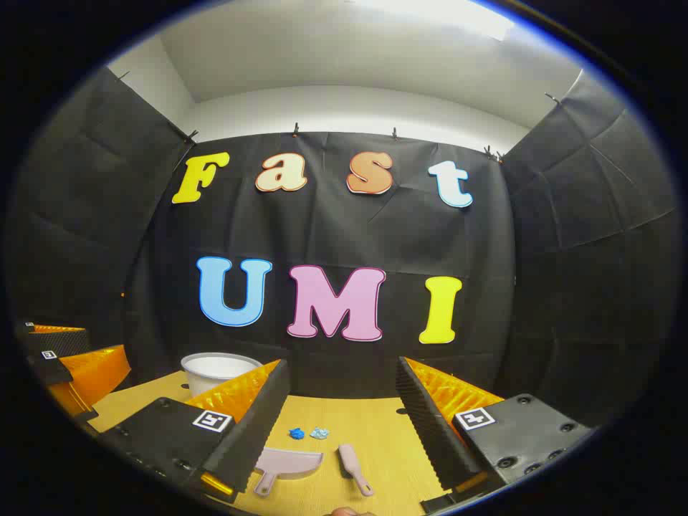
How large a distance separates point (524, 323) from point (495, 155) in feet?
3.532

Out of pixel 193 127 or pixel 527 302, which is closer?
pixel 527 302

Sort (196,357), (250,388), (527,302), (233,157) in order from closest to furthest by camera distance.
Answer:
1. (250,388)
2. (196,357)
3. (527,302)
4. (233,157)

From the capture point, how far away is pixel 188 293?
31.07 inches

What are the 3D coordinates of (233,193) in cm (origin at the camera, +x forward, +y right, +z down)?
(91.5, -49.6, -33.7)

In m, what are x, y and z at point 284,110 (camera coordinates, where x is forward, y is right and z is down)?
(1.166, -0.384, -1.105)

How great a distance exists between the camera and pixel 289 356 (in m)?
0.747

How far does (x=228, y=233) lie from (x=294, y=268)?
343 mm

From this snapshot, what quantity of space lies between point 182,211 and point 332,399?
1.142 meters

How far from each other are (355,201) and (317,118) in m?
0.768

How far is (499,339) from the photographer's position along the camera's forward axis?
74.7cm

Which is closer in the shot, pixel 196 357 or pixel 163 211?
pixel 196 357

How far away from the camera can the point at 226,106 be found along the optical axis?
1.128 meters

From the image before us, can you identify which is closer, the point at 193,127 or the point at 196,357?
the point at 196,357

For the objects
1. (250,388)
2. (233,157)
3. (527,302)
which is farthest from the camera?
(233,157)

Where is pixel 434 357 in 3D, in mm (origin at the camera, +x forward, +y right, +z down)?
(740, 344, 422)

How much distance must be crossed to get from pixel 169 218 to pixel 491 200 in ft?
5.156

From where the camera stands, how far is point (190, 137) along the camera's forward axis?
97.8 centimetres

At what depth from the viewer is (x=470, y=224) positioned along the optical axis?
2.879 ft

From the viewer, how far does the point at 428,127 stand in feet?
3.739

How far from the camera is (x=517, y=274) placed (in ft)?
2.643

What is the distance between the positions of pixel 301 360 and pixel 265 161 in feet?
3.275

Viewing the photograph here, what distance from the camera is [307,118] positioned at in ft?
3.754
